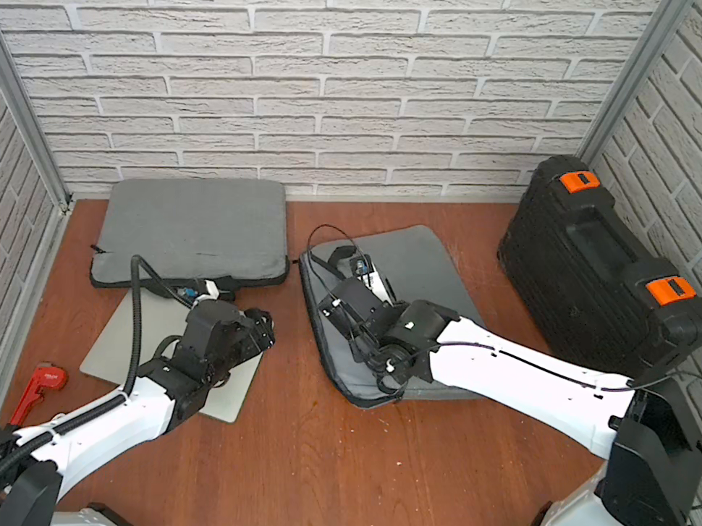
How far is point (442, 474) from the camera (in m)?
0.846
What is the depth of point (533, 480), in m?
0.836
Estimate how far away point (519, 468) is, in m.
0.856
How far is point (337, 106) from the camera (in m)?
1.091
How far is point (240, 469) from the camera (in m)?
0.851
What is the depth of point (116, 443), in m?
0.536
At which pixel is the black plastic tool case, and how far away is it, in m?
(590, 290), 0.848 m
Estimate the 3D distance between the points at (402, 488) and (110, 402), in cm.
51.9
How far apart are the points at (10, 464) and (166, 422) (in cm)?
20.1
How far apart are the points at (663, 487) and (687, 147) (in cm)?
69.2
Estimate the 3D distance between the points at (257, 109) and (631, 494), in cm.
89.5
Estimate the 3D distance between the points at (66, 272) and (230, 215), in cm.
36.4
